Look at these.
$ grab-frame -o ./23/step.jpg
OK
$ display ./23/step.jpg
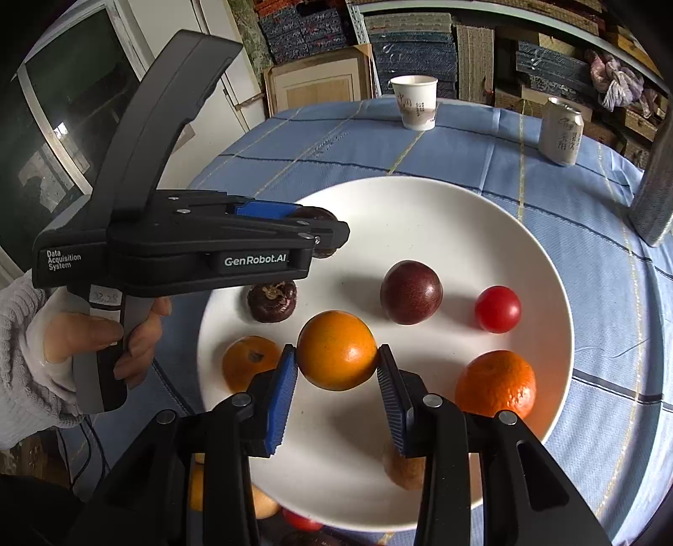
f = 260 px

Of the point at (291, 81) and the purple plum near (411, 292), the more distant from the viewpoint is the point at (291, 81).
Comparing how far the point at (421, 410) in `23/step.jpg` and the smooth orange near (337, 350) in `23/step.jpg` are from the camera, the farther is the smooth orange near (337, 350) in `23/step.jpg`.
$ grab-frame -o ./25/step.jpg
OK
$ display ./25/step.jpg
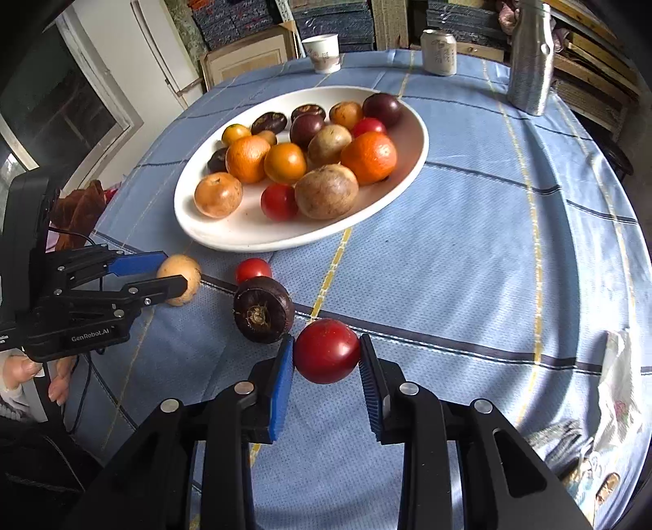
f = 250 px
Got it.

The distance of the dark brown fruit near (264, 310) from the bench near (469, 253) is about one hundred forty-seven millimetres.
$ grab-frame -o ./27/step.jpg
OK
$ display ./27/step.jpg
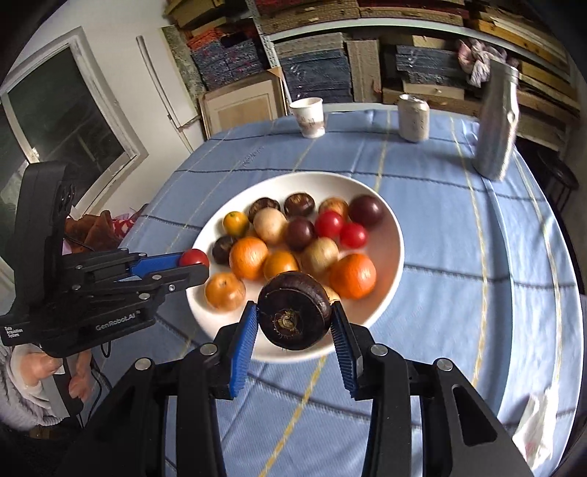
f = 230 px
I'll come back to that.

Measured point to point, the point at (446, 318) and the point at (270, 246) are two hundred sixteen millimetres apart.
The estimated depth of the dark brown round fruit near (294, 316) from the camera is one hundred nine millimetres.
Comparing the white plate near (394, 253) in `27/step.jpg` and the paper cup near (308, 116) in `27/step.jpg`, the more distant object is the paper cup.
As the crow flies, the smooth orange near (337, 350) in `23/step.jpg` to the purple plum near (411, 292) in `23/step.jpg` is sixty-two millimetres.
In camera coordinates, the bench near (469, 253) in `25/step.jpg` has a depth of one hundred sixty-one millimetres.
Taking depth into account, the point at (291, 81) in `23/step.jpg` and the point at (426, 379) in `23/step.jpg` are one thousand four hundred seventy-five millimetres apart.
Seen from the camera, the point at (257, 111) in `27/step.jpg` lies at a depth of one thousand one hundred seventy-five millimetres.
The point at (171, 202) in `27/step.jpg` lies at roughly four hundred fifty millimetres from the camera.
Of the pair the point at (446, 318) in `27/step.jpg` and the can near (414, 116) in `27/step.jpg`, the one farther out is the can near (414, 116) in `27/step.jpg`.
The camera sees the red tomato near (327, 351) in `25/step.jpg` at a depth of one hundred six millimetres.
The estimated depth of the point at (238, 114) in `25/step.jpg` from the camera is three hundred sixty-two millimetres.
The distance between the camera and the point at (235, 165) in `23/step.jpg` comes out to four hundred millimetres.
